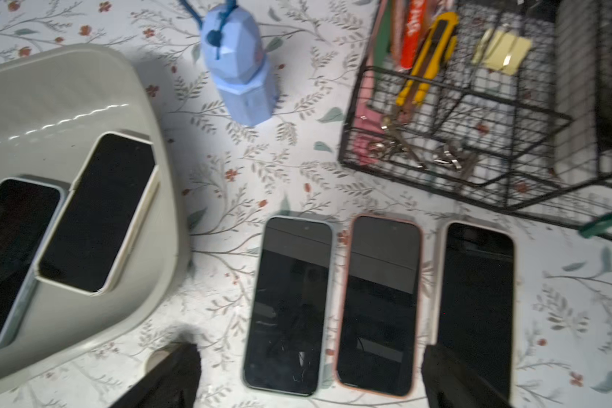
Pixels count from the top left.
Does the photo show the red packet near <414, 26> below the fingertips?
no

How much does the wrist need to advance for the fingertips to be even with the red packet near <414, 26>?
around 225 mm

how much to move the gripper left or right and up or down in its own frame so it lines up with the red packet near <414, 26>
right 92 mm, then up 135 mm

